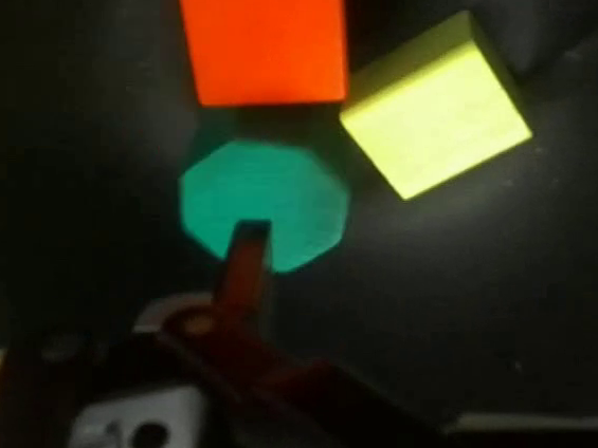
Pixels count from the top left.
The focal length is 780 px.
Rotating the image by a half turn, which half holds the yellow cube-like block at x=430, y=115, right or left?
Left
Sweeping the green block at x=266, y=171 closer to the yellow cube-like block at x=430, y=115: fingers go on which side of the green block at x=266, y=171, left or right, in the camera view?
Left
